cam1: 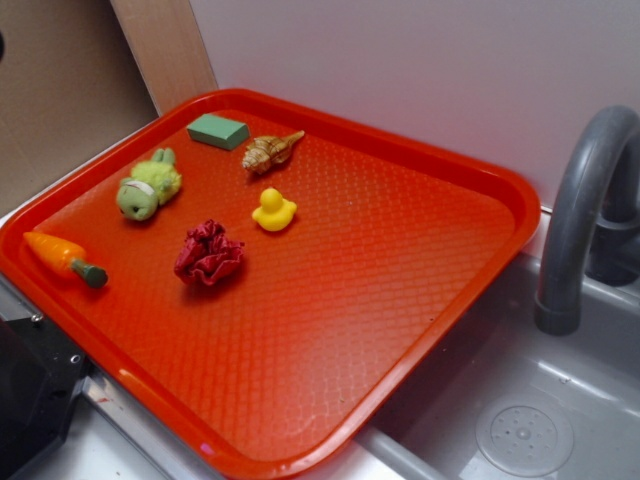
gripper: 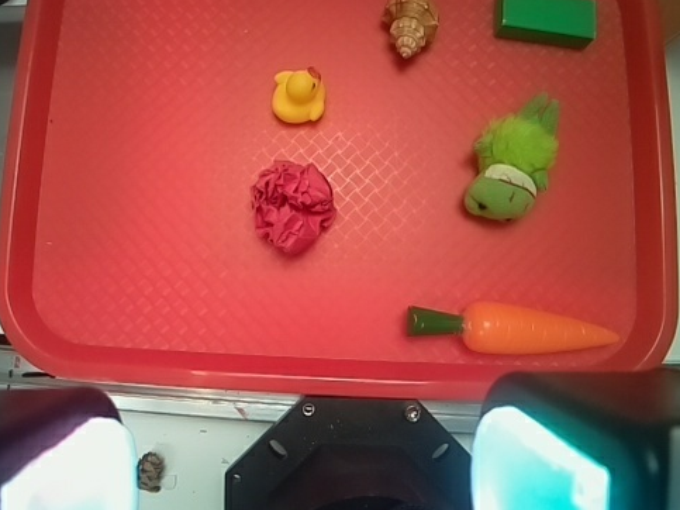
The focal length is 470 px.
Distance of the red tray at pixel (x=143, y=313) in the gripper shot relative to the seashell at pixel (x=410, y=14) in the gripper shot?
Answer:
Taking depth into account, the seashell at pixel (x=410, y=14) in the gripper shot and the red tray at pixel (x=143, y=313) in the gripper shot are 24.0 cm apart.
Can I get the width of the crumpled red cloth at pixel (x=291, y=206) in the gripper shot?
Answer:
The physical width of the crumpled red cloth at pixel (x=291, y=206) in the gripper shot comes out to 5.0 cm.
